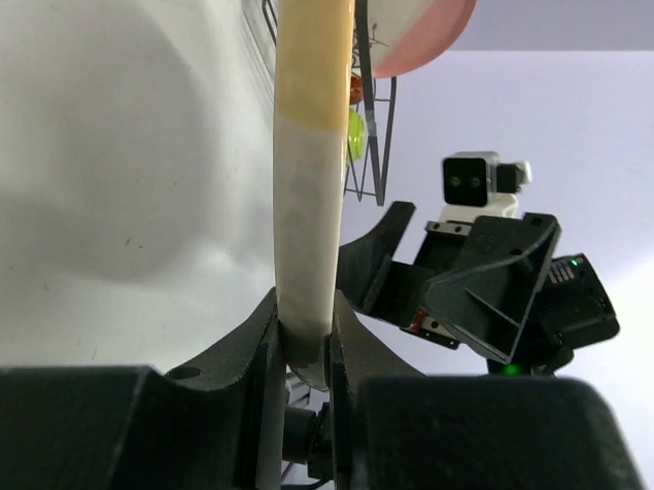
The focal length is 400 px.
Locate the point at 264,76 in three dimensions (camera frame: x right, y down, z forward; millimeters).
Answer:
(-65, -175, 419)

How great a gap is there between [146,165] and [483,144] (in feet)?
2.403

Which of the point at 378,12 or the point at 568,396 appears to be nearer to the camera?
the point at 568,396

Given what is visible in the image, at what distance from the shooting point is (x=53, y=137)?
181mm

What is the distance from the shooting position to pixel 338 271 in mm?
283

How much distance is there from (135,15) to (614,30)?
89.1 centimetres

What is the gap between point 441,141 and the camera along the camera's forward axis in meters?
0.839

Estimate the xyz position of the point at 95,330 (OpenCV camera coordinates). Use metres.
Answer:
(-0.128, 0.047, 0.219)

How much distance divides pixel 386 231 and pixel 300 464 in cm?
35.8

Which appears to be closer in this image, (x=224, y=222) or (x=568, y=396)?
(x=568, y=396)

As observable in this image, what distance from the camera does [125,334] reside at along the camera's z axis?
244 millimetres

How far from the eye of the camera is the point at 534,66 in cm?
83.9

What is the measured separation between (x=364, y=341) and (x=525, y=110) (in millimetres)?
881

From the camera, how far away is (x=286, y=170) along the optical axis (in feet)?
0.278

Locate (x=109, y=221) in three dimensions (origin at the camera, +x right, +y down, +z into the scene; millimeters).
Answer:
(-120, -13, 222)

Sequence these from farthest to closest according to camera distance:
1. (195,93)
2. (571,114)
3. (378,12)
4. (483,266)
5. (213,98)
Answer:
(571,114), (378,12), (213,98), (195,93), (483,266)

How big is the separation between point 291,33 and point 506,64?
933 mm

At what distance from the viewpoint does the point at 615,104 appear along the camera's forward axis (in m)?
0.788

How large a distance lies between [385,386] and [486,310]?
8.88 inches

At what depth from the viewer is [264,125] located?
0.436 metres

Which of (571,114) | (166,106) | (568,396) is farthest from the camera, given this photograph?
(571,114)

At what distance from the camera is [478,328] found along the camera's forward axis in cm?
23.6

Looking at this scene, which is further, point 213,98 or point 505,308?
point 213,98
